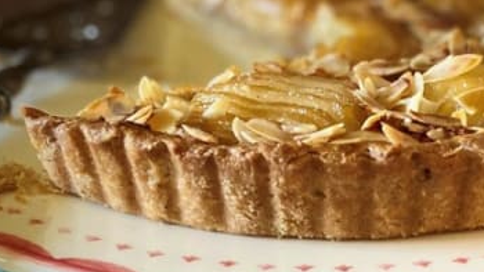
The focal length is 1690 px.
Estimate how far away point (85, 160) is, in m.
0.548
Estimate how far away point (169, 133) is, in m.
0.544
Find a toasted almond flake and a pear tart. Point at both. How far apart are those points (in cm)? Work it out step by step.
Toasted almond flake: pixel (452, 66), depth ≈ 56.1 cm
Pear tart: pixel (396, 91), depth ≈ 55.7 cm
Gap in the image plane ≈ 2.1 cm
Depth gap = 56.1 - 55.7 = 0.4 cm
Total distance = sqrt(gap in the image plane^2 + depth gap^2) = sqrt(2.1^2 + 0.4^2) = 2.1 cm
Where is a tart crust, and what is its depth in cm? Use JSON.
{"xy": [379, 167], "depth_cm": 52.4}
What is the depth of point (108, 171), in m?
0.546
